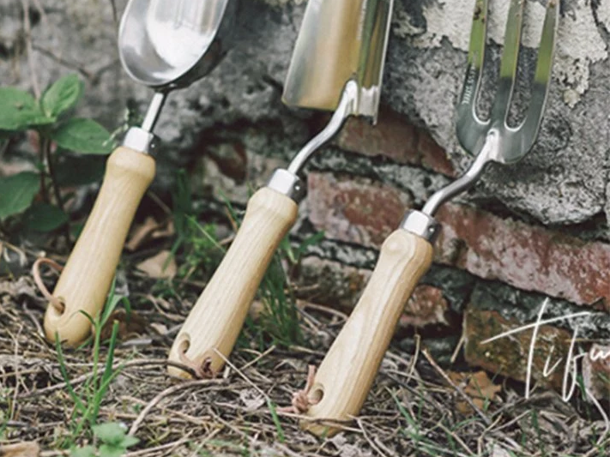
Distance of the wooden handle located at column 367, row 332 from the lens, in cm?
about 94.7 cm

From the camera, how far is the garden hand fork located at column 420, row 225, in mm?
about 964 mm

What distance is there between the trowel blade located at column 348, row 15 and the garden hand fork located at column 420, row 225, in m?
about 0.158 m

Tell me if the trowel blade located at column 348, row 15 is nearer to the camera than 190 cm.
yes

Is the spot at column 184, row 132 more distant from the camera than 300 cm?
no

